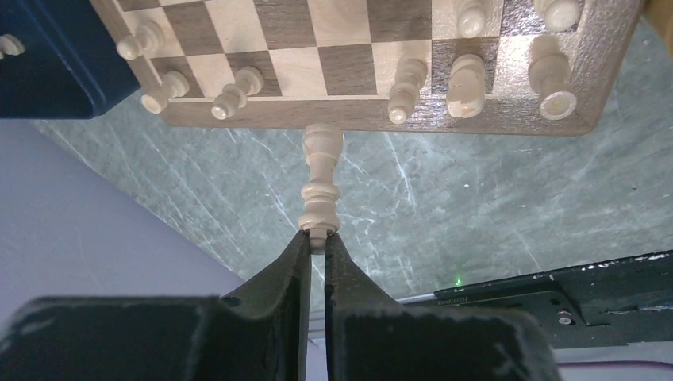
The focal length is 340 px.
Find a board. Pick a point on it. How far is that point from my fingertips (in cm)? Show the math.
Where the fingertips would meet: pixel (321, 233), depth: about 14.9 cm
Board: pixel (325, 47), depth: about 18.7 cm
Forward = object depth - fingertip depth = 18.7 - 14.9 = 3.8 cm
Right of the fingertips: about 0.1 cm
Down from the fingertips: about -9.7 cm
Total distance = sqrt(forward^2 + right^2 + down^2) = sqrt(3.8^2 + 0.1^2 + (-9.7)^2) = 10.4 cm
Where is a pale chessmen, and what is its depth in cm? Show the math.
Location: (323, 136)
Opposite edges: (304, 186), (337, 187)
Apparent size = sqrt((337 - 304)^2 + (187 - 186)^2) = 33 px
Physical size: about 1.3 cm
Depth = focal length * physical size / apparent size = 340 * 1.3 / 33 = 13.4 cm
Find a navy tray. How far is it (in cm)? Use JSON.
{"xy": [63, 33], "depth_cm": 20.1}
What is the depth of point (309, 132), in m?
0.14
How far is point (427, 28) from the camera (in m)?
0.17
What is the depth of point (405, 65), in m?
0.18
